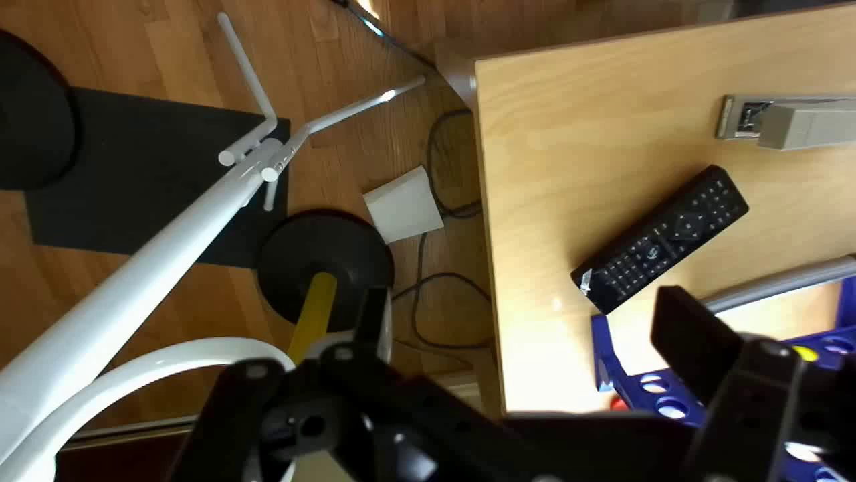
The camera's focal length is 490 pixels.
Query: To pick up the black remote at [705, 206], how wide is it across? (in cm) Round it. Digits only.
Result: 6
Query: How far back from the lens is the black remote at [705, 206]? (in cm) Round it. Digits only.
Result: 45
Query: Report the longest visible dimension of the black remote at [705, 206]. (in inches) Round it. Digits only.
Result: 6
